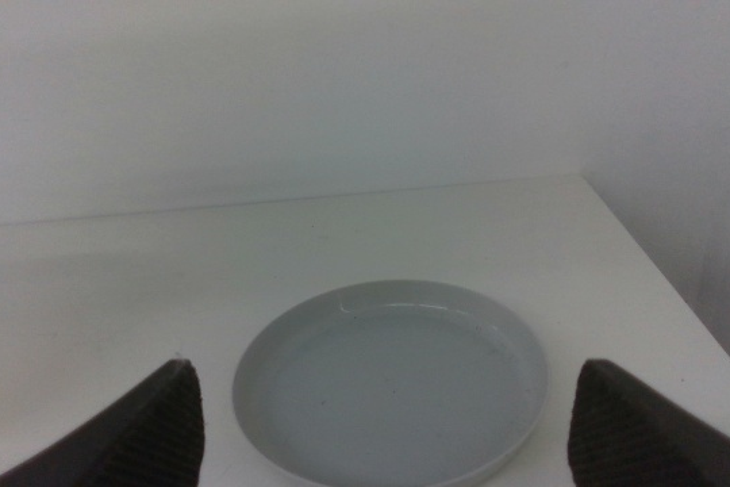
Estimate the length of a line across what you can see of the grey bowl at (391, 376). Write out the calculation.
True span ≈ 18.2 cm
Opposite edges: (234, 383), (546, 383)
Span in the image = 546 - 234 = 312 px
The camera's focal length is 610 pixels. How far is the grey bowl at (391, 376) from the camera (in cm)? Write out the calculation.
Depth = focal length × true span / span in the image = 610 × 18.2 / 312 = 35.6 cm
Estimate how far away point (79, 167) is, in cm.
63.9
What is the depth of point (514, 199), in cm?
60.1
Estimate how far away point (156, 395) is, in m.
0.098
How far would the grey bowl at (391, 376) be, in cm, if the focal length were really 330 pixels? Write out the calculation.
Depth = focal length × true span / span in the image = 330 × 18.2 / 312 = 19.2 cm
